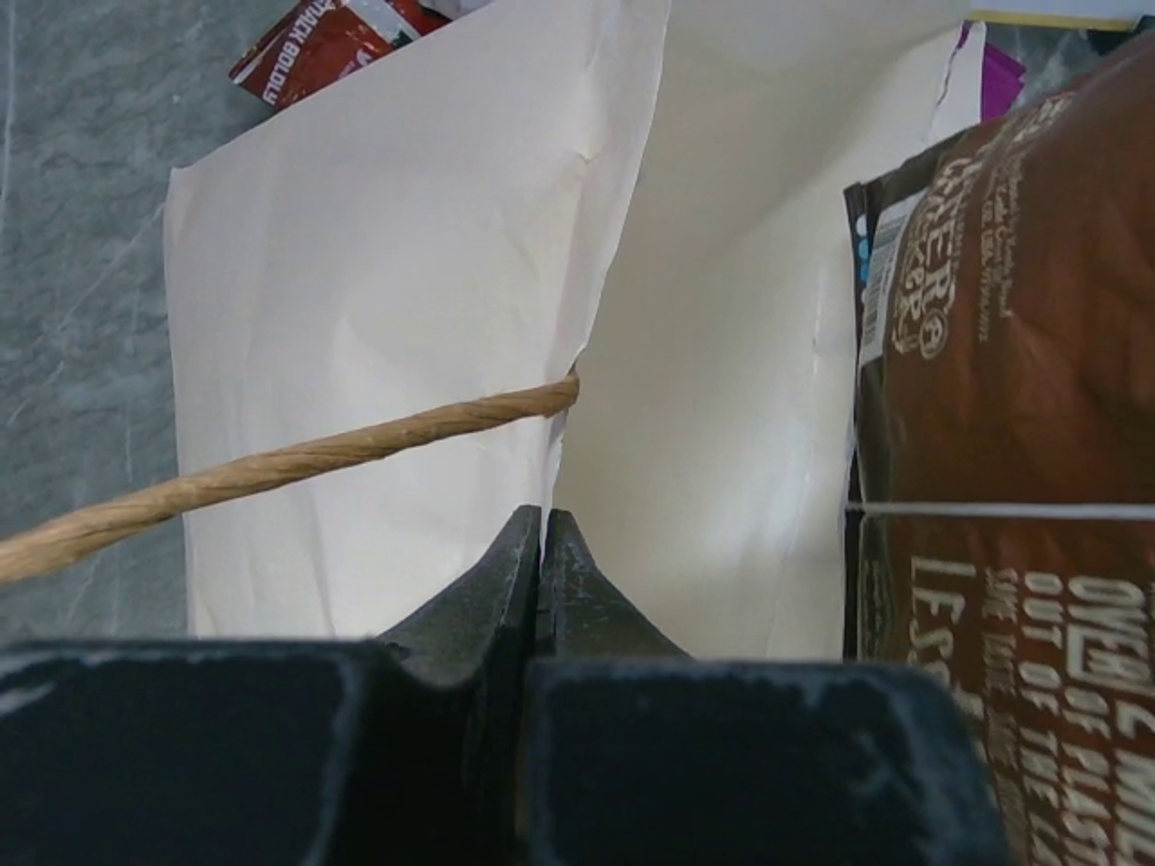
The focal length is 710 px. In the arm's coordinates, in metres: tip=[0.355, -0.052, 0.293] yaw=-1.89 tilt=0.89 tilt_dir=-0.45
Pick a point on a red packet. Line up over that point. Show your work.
Red packet: at (331, 36)
Going straight down, the gripper lands at: (514, 475)
Gap right in the picture ≈ -0.101 m
Gap up in the picture ≈ 0.237 m
Picture right, in the arm's axes = (cos(yaw), sin(yaw)) = (cos(-1.89), sin(-1.89)) = (-0.314, -0.949)
Picture up, in the arm's axes = (-sin(yaw), cos(yaw)) = (0.949, -0.314)
Move = gap right · picture right + gap up · picture up = -0.101 · (-0.314, -0.949) + 0.237 · (0.949, -0.314) = (0.257, 0.021) m
Goal = tip + move = (0.355, -0.052) + (0.257, 0.021) = (0.612, -0.031) m
Length of the move = √(0.257² + 0.021²) = 0.258 m
Lined up before moving (within 0.02 m)? 0.258 ≥ 0.02, so no
